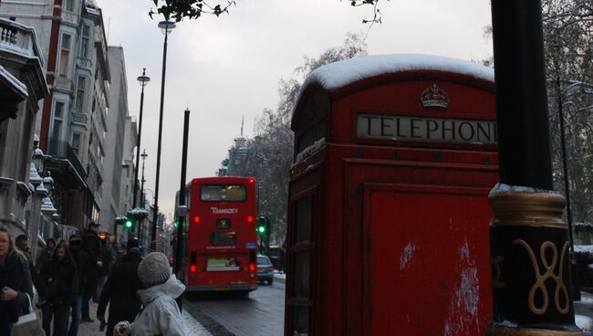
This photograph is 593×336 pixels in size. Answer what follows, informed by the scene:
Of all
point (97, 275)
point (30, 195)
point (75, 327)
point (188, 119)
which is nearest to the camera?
point (75, 327)

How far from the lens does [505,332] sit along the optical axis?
6.64ft

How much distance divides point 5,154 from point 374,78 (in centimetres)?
1639

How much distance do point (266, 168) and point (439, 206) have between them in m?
45.0

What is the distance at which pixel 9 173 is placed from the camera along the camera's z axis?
60.8ft

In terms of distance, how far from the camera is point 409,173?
4508mm

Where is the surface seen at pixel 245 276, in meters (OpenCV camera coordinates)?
(-1.78, 3.80, 21.30)

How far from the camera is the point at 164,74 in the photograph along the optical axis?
26328mm

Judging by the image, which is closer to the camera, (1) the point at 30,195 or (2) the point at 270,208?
(1) the point at 30,195

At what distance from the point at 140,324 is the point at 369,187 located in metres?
1.84

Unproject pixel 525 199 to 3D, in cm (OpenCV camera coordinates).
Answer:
(79, 11, 210)

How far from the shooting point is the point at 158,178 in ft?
89.9

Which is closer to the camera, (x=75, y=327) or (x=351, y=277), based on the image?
(x=351, y=277)

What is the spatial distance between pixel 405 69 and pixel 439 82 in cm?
29

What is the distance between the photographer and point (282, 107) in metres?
44.8

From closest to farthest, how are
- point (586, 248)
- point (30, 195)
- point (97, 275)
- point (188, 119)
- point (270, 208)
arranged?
1. point (97, 275)
2. point (188, 119)
3. point (30, 195)
4. point (586, 248)
5. point (270, 208)

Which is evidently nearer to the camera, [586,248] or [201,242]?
[201,242]

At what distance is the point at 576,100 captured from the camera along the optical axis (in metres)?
21.5

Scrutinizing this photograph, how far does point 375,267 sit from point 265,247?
55.8 metres

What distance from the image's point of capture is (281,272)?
154 feet

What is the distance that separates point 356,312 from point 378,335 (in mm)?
222

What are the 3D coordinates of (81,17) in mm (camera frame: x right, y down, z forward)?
(-15320, -10701, 43156)

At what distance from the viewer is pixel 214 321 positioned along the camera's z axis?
576 inches
